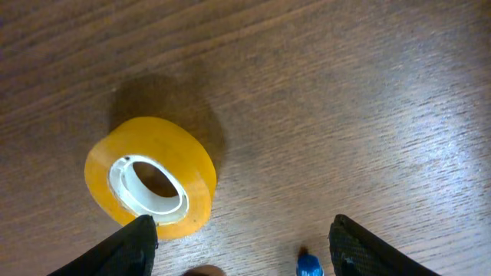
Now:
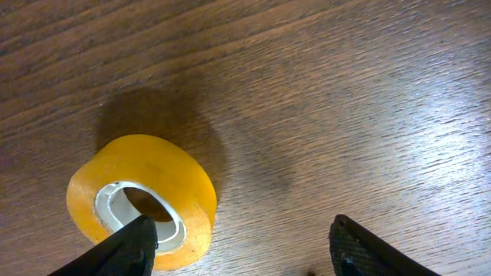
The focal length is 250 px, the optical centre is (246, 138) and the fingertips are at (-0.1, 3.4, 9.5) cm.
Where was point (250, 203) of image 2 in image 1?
[246, 180]
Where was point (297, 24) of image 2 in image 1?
[285, 17]
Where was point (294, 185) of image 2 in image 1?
[286, 164]
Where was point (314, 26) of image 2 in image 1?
[300, 18]
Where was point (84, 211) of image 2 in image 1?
[99, 184]
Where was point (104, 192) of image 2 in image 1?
[117, 167]
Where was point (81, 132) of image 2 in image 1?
[96, 115]
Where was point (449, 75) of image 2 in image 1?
[420, 62]
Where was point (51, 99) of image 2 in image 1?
[71, 85]
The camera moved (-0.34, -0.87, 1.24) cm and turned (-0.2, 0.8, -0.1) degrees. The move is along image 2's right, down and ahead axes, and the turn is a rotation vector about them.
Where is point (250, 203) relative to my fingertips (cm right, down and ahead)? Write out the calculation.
Match in image 1: (246, 180)
Lens distortion: small
With the camera's turn undone = (246, 180) rotated by (0.2, -0.8, 0.1) degrees = (242, 179)
Parallax in y = 179 − 203 = -24 px
Pixels from centre = 179 − 138 = 41 px
Depth = (focal length × move down − pixels from centre × move ahead) / parallax = (250 × (-0.87) − 41 × 1.24) / (-24) = (-217.5 − 50.84) / (-24) = -268.34 / (-24) = 11.2 cm
Right of the camera = (x − centre x) × depth / focal length = (250 − 246) × 11.2 / 250 = 0.2 cm
Down from the camera = (y − centre y) × depth / focal length = (203 − 138) × 11.2 / 250 = 2.9 cm
Offset = (right, down, depth) − fingertips = (0.2, 2.9, 11.2) − (-0.1, 3.4, 9.5) = (0.3, -0.5, 1.7) cm
Between the fingers? no
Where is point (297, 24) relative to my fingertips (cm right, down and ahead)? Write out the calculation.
Match in image 1: (285, 17)
Lens distortion: small
With the camera's turn undone = (285, 17) rotated by (0.2, -0.8, 0.1) degrees = (282, 16)
Parallax in x = 282 − 297 = -15 px
Pixels from centre = 282 − 246 = 36 px
Depth = (focal length × move right − pixels from centre × move ahead) / parallax = (250 × (-0.34) − 36 × 1.24) / (-15) = (-85 − 44.64) / (-15) = -129.64 / (-15) = 8.6 cm
Right of the camera = (x − centre x) × depth / focal length = (297 − 246) × 8.6 / 250 = 1.8 cm
Down from the camera = (y − centre y) × depth / focal length = (24 − 138) × 8.6 / 250 = -3.9 cm
Offset = (right, down, depth) − fingertips = (1.8, -3.9, 8.6) − (-0.1, 3.4, 9.5) = (1.9, -7.3, -0.9) cm
Between the fingers? no
